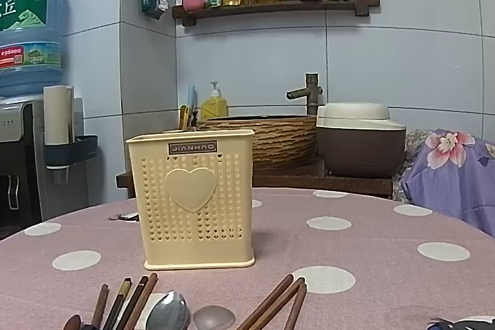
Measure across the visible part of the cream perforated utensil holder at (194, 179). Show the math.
True span ≈ 13.0 cm
Edge pixels: (136, 202), (251, 197)
Span in the image = √((251 - 136)² + (202 - 197)²) = 115 px
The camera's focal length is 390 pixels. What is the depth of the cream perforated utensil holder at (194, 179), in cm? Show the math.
Depth = focal length · true span / span in the image = 390 · 13.0 / 115 = 44.1 cm
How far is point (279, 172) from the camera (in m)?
1.056
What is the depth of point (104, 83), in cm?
110.6
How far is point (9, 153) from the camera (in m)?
0.925
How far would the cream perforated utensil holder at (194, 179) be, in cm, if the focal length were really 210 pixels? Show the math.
Depth = focal length · true span / span in the image = 210 · 13.0 / 115 = 23.7 cm
